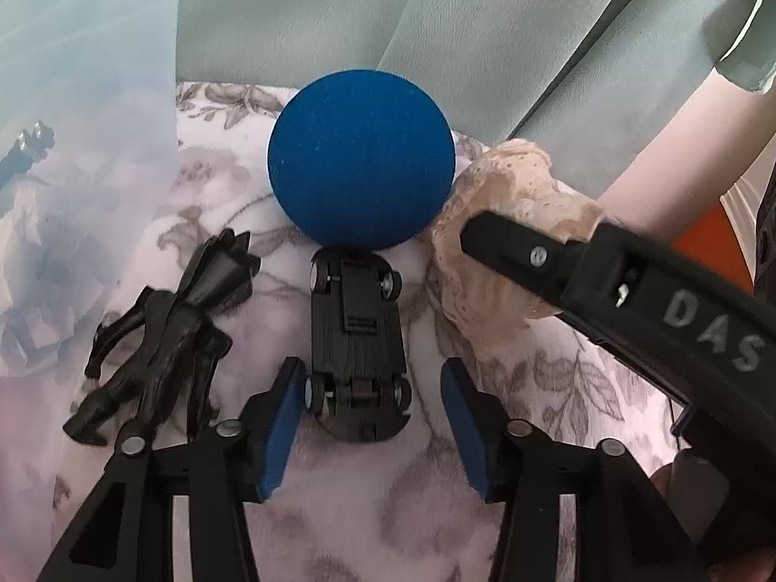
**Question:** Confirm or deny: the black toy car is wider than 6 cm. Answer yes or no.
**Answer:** no

